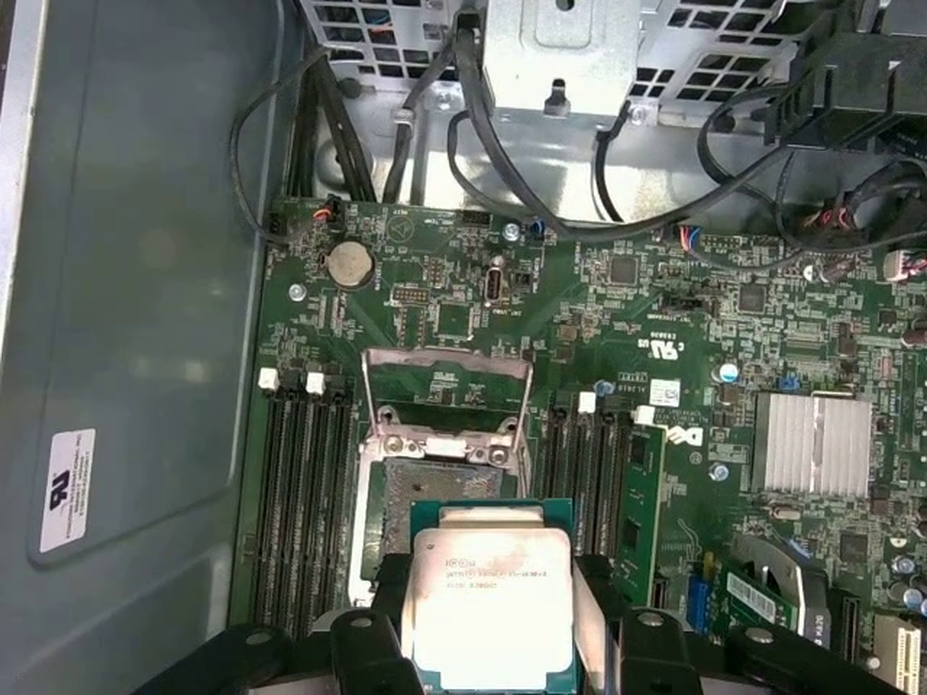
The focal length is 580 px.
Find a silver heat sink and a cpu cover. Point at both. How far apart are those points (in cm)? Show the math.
Silver heat sink: pixel (811, 442), depth ≈ 24.1 cm
Cpu cover: pixel (442, 388), depth ≈ 25.8 cm
Gap across the image ≈ 15.8 cm
Depth gap = 25.8 - 24.1 = 1.7 cm
Total distance = sqrt(gap across the image^2 + depth gap^2) = sqrt(15.8^2 + 1.7^2) = 15.9 cm
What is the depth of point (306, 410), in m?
0.26
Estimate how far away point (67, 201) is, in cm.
13.0
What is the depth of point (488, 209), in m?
0.27
